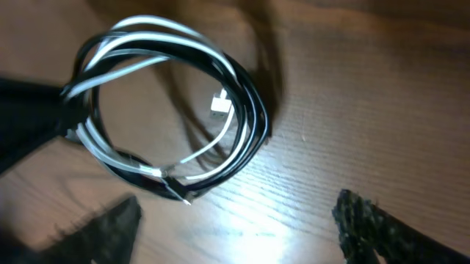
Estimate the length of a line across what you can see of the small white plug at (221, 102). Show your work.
Physical size: about 2.5 cm
Opposite edges: (221, 92), (221, 119)
Apparent size = 119 - 92 = 27 px
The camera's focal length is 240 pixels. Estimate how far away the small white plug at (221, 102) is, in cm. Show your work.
Distance = focal length * physical size / apparent size = 240 * 2.5 / 27 = 22.2 cm
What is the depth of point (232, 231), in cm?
24.6
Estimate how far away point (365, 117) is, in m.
0.18
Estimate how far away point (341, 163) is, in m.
0.20
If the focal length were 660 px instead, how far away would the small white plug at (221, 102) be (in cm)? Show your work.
Distance = focal length * physical size / apparent size = 660 * 2.5 / 27 = 61.1 cm
